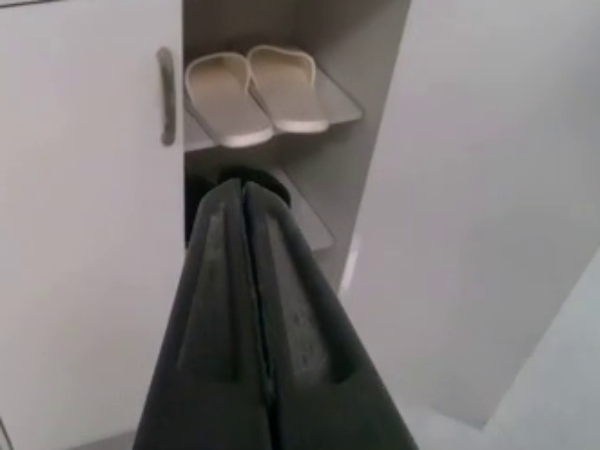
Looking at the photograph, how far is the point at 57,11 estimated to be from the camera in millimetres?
379

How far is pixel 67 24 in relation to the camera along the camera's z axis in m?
0.386

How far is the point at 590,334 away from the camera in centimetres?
127.2

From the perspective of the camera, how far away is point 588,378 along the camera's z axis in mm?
1201
